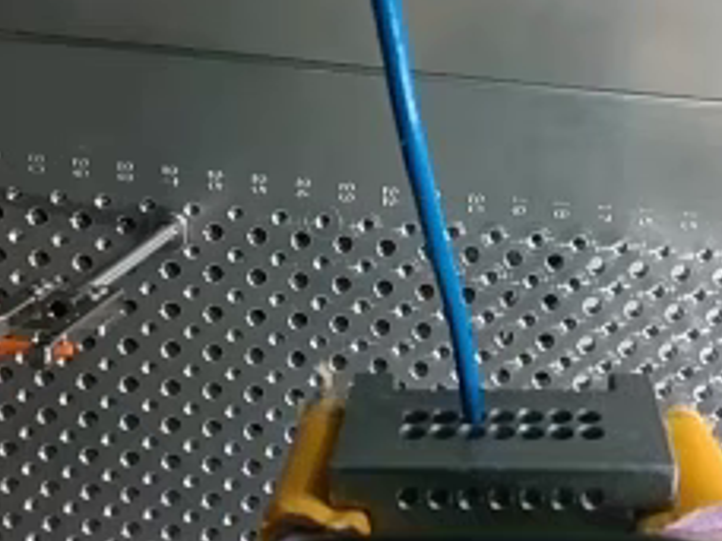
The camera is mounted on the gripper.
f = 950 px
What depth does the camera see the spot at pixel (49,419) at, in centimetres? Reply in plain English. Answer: The z-distance from the camera to the spot at pixel (49,419) is 49.7 centimetres.
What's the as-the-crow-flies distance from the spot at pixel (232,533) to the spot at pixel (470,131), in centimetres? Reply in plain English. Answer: A string stretched from the spot at pixel (232,533) to the spot at pixel (470,131) would measure 24.0 centimetres.
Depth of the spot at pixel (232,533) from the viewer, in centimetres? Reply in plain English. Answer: The distance between the lens and the spot at pixel (232,533) is 50.1 centimetres.
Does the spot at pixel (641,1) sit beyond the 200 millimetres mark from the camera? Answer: yes
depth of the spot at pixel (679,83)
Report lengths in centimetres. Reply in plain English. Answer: Looking through the camera, the spot at pixel (679,83) is about 41.3 centimetres away.
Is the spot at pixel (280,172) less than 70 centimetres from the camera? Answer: yes
